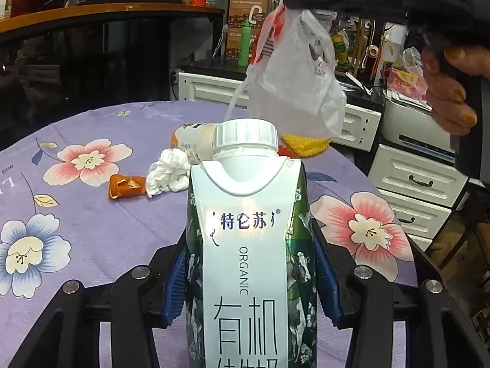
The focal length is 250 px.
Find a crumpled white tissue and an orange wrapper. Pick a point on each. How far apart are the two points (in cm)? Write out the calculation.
Crumpled white tissue: pixel (169, 171), depth ≈ 33.5 cm
Orange wrapper: pixel (124, 185), depth ≈ 30.5 cm
Gap across the image ≈ 6.0 cm
Depth gap = 33.5 - 30.5 = 3.0 cm
Distance = √(gap across the image² + depth gap²) = √(6.0² + 3.0²) = 6.7 cm
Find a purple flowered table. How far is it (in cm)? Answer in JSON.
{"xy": [49, 254], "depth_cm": 20.2}
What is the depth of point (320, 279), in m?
0.082
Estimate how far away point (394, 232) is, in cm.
30.0
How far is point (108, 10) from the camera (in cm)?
53.5
